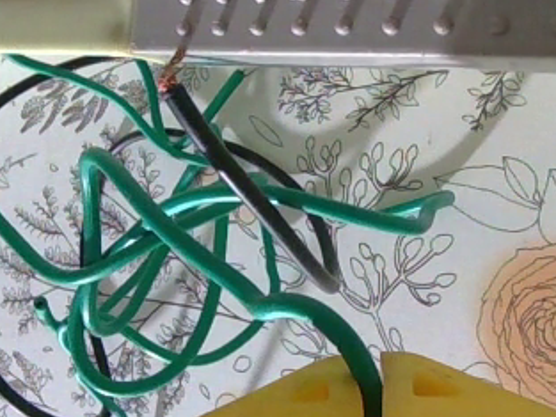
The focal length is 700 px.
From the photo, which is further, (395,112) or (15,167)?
(15,167)

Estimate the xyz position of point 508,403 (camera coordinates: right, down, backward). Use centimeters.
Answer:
(2.5, 2.1, -7.5)

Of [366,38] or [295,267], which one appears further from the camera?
[295,267]

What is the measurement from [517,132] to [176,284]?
0.110 metres

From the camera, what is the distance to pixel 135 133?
0.220 metres

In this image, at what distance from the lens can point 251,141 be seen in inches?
7.66

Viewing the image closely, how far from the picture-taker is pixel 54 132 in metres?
0.244

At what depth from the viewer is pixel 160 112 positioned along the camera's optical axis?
21.5 centimetres

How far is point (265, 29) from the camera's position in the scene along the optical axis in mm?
87

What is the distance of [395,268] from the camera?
17.0 centimetres

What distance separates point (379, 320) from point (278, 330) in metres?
0.031

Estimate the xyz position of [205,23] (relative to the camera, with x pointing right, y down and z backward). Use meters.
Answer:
(-0.010, -0.025, -0.093)

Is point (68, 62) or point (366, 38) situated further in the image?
point (68, 62)

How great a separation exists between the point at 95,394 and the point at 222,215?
0.080 m

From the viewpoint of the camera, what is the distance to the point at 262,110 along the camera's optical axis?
0.192m

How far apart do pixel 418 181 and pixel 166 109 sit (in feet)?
0.283

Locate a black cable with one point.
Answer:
[254,190]

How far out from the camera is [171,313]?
0.701 feet
